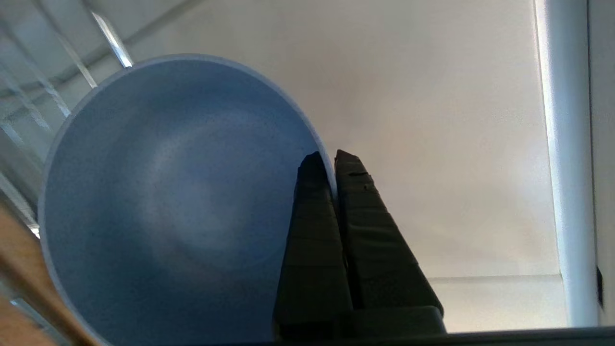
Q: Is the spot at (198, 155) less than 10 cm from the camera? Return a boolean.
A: False
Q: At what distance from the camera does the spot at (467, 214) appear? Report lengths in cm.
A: About 27.5 cm.
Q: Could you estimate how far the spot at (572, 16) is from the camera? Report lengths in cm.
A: About 17.5 cm.
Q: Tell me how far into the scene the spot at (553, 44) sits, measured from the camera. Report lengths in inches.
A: About 7.4 in.
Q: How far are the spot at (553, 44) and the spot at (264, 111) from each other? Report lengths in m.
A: About 0.181 m.
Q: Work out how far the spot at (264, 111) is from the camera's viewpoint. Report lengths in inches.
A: About 5.9 in.
